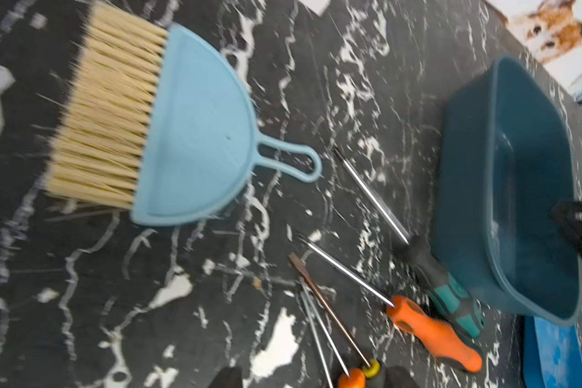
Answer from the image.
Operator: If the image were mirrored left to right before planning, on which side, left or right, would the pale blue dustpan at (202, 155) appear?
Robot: right
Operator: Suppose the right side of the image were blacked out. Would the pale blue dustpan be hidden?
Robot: no
